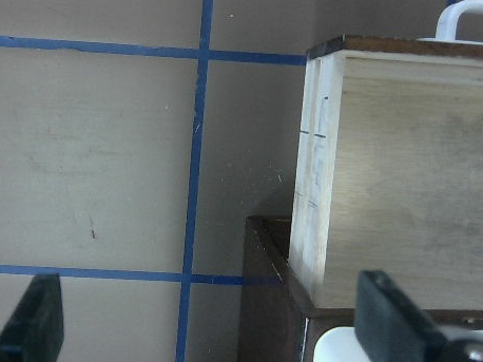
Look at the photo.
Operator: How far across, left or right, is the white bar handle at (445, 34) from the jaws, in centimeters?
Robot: 17.3 cm to the right.
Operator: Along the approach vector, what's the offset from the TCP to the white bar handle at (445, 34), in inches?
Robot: Approximately 8.2 in.
